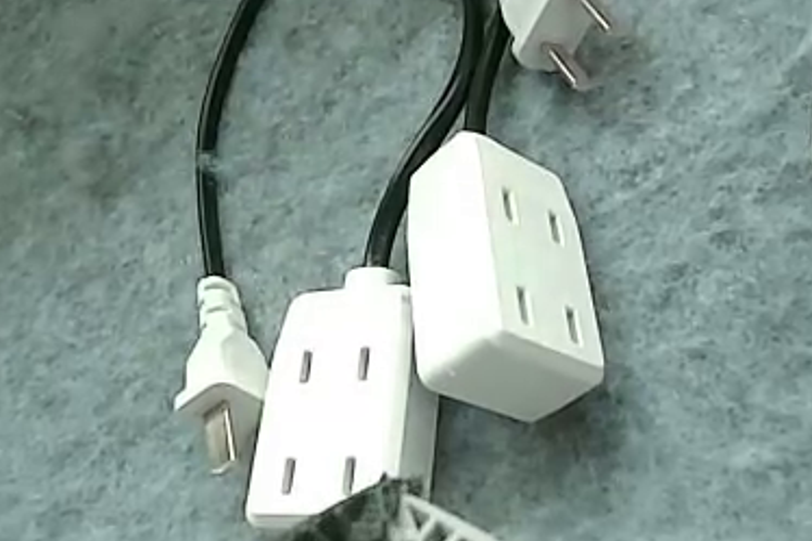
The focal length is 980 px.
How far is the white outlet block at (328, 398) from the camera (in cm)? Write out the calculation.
Actual span ≈ 3.3 cm
Endpoints: (266, 389), (435, 415)
Span in the image = √((435 - 266)² + (415 - 389)²) = 171 px
Depth = focal length · actual span / span in the image = 980 · 3.3 / 171 = 18.9 cm
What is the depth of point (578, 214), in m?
0.198
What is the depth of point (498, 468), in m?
0.183
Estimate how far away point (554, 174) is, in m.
0.203
